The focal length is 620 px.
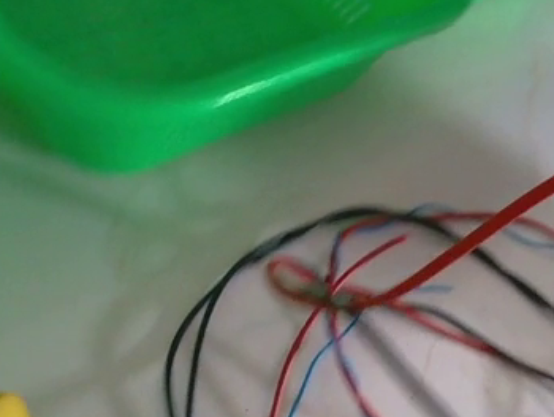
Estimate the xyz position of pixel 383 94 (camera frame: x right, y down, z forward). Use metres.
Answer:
(0.069, -0.074, 0.398)

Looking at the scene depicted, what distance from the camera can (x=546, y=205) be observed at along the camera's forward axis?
1.274 feet

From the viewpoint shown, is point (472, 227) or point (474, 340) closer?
point (474, 340)

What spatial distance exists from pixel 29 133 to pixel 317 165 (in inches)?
5.83

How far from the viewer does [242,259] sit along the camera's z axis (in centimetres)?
30.4

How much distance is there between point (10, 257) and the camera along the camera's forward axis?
0.904 ft

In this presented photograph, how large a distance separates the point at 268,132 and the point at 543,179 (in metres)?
0.19

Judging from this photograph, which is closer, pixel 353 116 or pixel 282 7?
pixel 353 116

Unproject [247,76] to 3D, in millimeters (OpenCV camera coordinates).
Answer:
(-11, -50, 238)

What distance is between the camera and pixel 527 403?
0.31m

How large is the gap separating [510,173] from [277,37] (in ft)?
0.57

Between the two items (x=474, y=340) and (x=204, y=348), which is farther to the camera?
(x=474, y=340)

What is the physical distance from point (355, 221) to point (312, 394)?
99 mm

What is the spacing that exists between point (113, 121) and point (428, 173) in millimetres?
214

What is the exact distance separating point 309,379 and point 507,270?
14.1 centimetres

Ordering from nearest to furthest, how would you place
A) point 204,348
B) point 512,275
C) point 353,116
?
point 204,348
point 512,275
point 353,116

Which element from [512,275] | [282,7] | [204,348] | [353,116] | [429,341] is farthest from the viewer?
[282,7]

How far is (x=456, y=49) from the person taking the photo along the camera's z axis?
44.6 centimetres

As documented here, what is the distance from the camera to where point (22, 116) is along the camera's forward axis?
306mm

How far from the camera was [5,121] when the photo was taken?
1.016ft

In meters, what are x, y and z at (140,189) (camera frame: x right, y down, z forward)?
(-0.066, -0.009, 0.311)

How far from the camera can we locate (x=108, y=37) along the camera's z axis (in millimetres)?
352

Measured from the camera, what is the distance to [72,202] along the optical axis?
0.30 m
